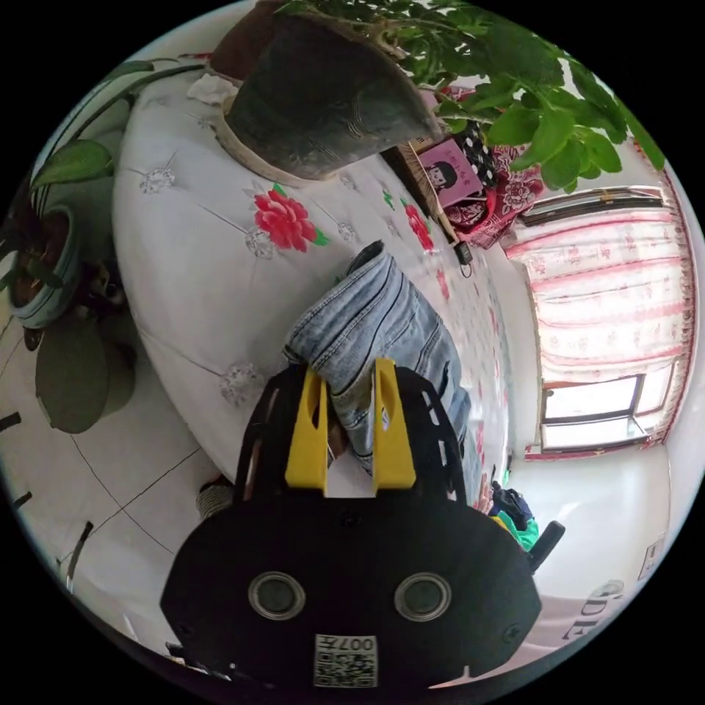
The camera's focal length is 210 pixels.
camera to pixel (499, 499) longer than camera to pixel (270, 479)? Answer in JSON.
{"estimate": true}
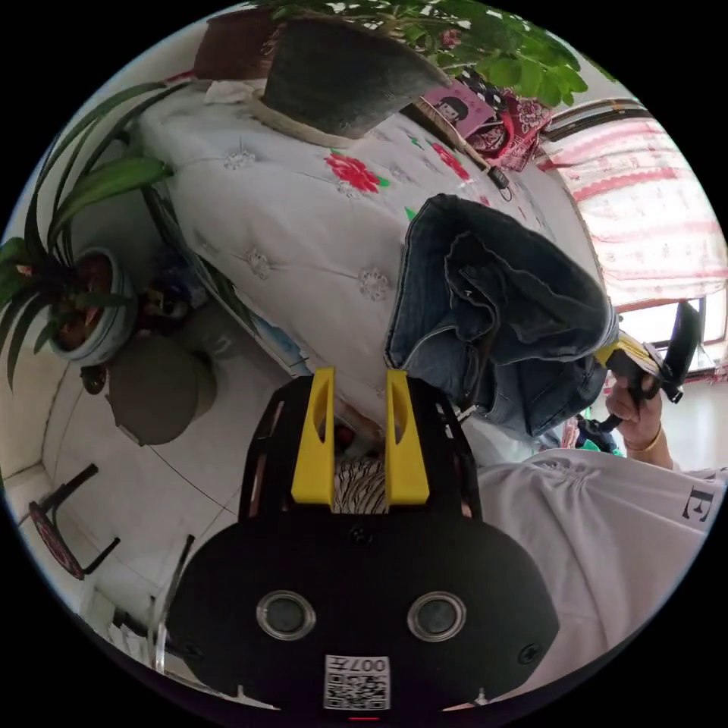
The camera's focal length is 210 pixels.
camera to pixel (286, 539) longer than camera to pixel (204, 243)? Answer in JSON.
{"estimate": false}
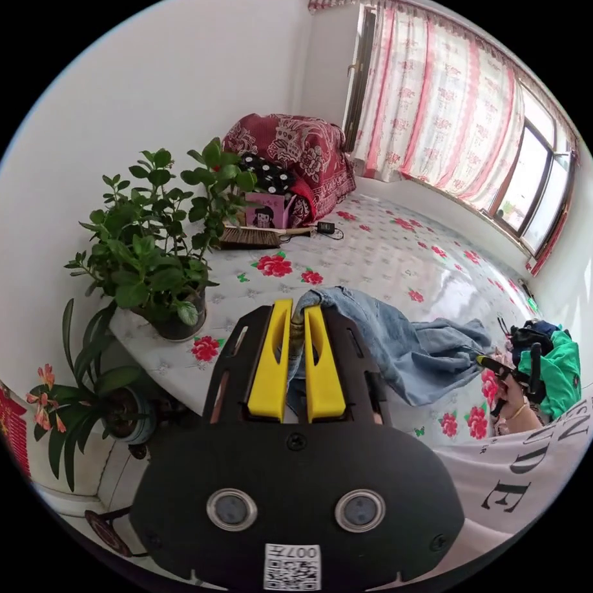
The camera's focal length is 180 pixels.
camera to pixel (254, 271) longer than camera to pixel (207, 375)? Answer in JSON.
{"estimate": true}
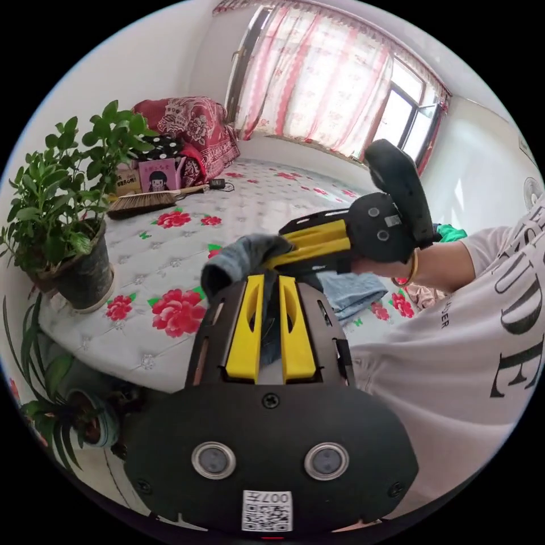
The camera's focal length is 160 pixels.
camera to pixel (295, 187) longer than camera to pixel (339, 168)? Answer in JSON.
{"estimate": false}
